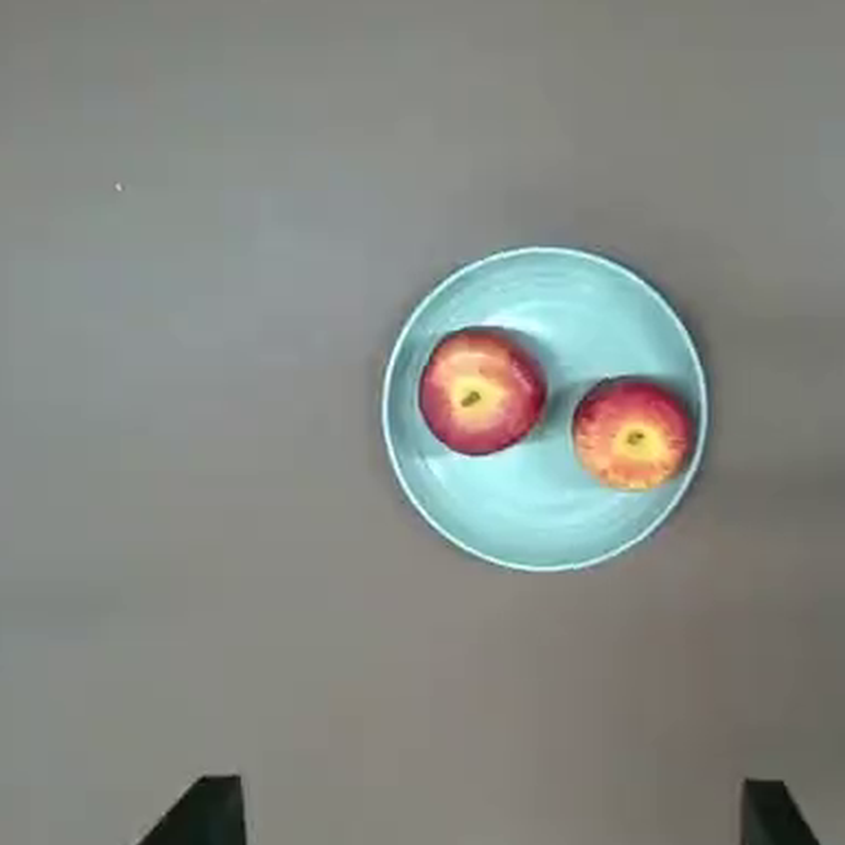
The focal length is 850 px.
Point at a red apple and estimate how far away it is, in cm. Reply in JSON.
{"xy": [482, 390], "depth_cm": 47.7}
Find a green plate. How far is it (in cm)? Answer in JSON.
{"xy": [522, 506], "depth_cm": 55.5}
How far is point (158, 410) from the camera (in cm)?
55.9
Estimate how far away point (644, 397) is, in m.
0.484
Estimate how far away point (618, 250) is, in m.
0.523
